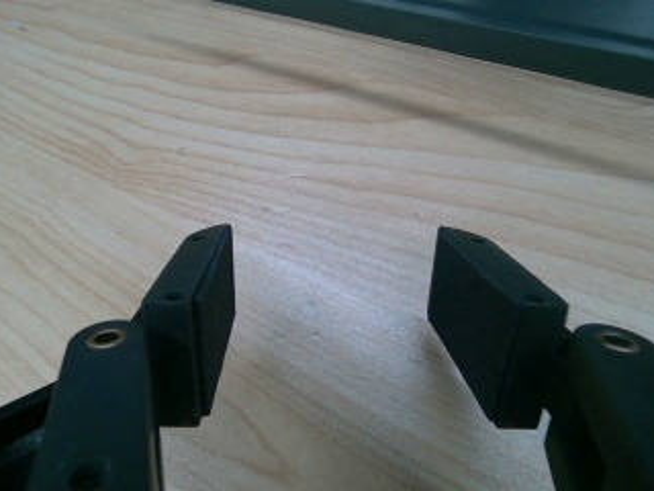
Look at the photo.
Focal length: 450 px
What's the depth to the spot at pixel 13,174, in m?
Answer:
0.162 m
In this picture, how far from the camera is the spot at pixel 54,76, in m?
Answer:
0.197 m
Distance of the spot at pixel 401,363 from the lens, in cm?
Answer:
11.2 cm
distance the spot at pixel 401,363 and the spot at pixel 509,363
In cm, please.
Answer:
4.0 cm
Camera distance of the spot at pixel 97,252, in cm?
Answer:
13.9 cm
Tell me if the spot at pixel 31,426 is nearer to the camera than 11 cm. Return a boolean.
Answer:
true
